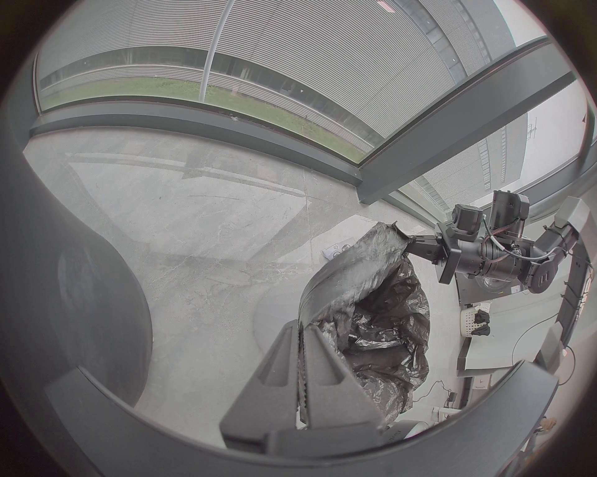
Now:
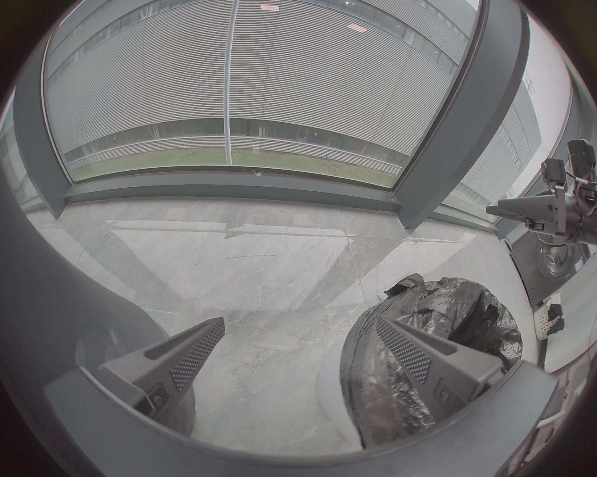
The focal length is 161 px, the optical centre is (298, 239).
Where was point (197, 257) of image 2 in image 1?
[161, 192]
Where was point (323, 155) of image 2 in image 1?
[303, 116]
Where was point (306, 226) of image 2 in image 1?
[271, 178]
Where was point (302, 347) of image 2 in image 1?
[252, 284]
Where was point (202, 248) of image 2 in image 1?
[167, 183]
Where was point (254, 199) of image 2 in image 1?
[225, 142]
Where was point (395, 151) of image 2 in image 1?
[375, 131]
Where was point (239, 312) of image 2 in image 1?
[198, 247]
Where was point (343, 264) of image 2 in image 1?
[297, 219]
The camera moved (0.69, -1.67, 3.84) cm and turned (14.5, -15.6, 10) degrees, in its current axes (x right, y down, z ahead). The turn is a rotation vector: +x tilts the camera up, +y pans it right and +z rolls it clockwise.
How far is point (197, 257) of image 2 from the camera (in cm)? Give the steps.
Same point in image 1: (161, 192)
Lens distortion: too large to triangulate
Depth ≈ 32.3 cm
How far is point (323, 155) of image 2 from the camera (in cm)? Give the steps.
Same point in image 1: (303, 116)
Lens distortion: too large to triangulate
Depth ≈ 46.3 cm
